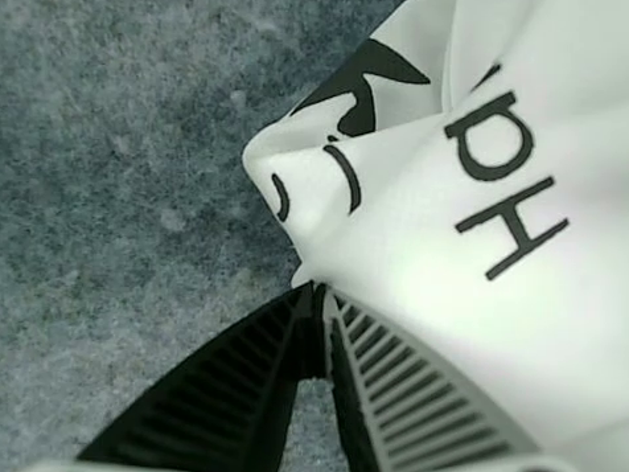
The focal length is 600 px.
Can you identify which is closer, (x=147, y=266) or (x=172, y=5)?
(x=172, y=5)

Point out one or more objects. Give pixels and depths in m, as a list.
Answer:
- white shirt (558, 132): 0.114 m

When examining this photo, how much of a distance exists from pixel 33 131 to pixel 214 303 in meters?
0.07

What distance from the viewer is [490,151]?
0.380 ft

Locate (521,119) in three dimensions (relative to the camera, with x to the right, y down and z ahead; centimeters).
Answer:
(4.1, -2.3, 11.5)

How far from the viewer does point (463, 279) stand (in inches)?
4.60

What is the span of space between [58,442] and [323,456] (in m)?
0.08

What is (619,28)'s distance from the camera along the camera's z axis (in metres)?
0.11

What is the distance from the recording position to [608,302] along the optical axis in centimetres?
11.5

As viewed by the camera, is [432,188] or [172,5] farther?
[172,5]

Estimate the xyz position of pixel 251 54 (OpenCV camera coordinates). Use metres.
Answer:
(-0.015, -0.044, 0.146)

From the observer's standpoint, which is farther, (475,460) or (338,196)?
(338,196)

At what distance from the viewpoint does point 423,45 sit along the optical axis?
134mm

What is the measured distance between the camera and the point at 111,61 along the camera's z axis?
5.86 inches

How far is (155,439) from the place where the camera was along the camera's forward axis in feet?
0.28

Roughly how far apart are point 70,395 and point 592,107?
163 millimetres

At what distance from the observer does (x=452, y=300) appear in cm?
11.7

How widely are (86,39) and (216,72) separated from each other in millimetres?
32
